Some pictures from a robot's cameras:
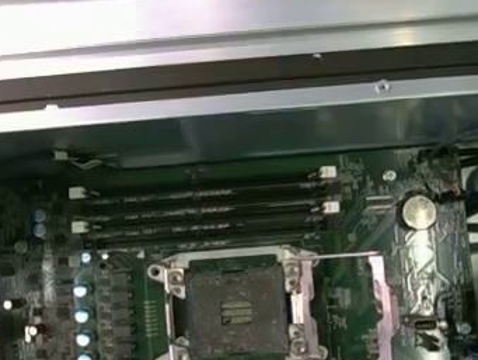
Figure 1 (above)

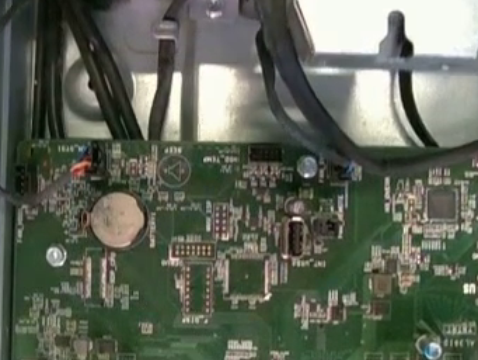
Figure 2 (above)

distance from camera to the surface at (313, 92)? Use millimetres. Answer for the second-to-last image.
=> 194
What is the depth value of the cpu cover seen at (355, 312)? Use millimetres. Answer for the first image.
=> 330
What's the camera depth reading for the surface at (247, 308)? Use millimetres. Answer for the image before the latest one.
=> 328
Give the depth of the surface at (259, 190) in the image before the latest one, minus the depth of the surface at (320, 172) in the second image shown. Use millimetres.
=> 124
